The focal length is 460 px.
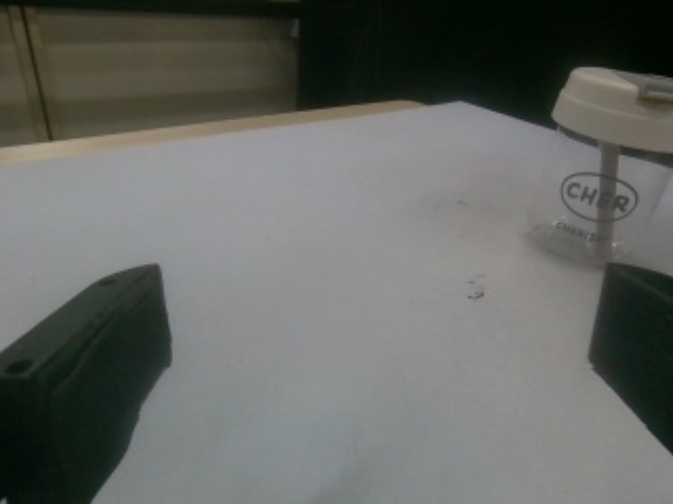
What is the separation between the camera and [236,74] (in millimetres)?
1716

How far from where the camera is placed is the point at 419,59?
3.834 ft

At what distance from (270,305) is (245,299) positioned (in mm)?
14

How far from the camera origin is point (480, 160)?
18.61 inches

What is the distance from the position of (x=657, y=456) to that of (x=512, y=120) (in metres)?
0.541

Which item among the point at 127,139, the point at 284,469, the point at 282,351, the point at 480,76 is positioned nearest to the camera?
the point at 284,469

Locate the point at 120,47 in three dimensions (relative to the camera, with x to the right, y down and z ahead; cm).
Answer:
(-66.2, -63.0, 139.1)

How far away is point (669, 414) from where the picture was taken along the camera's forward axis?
0.244ft

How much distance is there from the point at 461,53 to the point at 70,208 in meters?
0.980

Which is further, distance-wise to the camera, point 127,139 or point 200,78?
point 200,78

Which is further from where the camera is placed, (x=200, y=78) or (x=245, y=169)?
(x=200, y=78)

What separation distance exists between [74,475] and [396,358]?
165 millimetres

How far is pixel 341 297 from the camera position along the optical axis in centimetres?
24.8

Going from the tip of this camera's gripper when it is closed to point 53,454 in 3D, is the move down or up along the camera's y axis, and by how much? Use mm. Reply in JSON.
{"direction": "down", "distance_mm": 18}

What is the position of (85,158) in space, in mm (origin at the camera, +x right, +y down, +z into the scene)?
(-205, -76, 370)

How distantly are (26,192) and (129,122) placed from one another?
1.363 meters

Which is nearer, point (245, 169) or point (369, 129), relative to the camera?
point (245, 169)

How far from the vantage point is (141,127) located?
5.128ft

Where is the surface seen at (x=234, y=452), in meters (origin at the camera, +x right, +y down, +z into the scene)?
(-0.036, 0.072, 0.162)

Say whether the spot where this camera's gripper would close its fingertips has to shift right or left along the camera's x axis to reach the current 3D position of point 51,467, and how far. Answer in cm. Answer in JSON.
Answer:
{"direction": "left", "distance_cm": 4.6}

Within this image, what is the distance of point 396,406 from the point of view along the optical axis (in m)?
0.188

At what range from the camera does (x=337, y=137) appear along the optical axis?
48.4 centimetres

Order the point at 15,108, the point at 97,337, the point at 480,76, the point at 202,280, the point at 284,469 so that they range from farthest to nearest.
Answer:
the point at 15,108 → the point at 480,76 → the point at 202,280 → the point at 284,469 → the point at 97,337

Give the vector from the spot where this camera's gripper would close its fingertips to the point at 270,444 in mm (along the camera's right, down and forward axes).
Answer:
(-33, 63, 53)

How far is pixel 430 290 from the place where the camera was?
0.263m

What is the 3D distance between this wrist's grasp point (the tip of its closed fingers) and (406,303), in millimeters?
141

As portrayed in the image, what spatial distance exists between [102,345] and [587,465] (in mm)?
182
